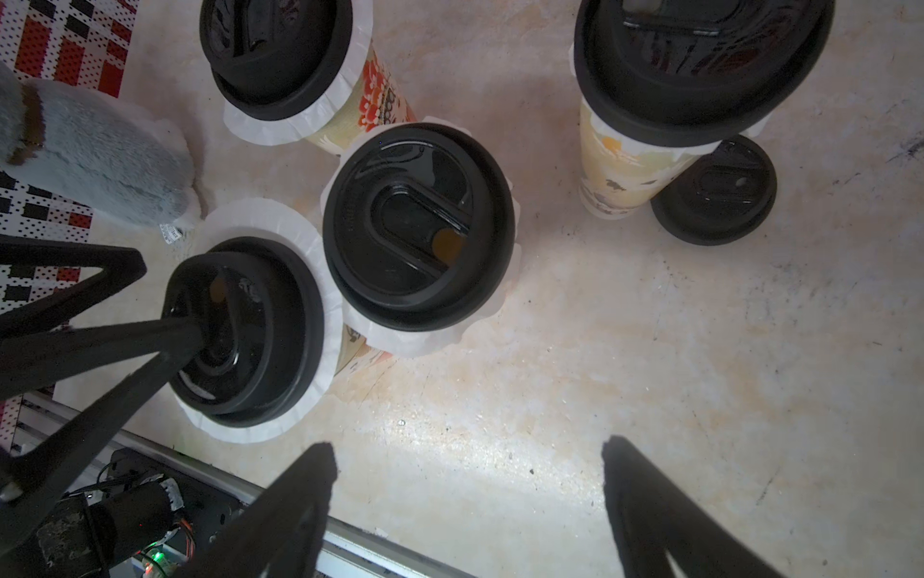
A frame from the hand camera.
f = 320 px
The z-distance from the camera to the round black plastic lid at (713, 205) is 0.26 m.
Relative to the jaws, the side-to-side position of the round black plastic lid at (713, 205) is 0.20 m to the right.
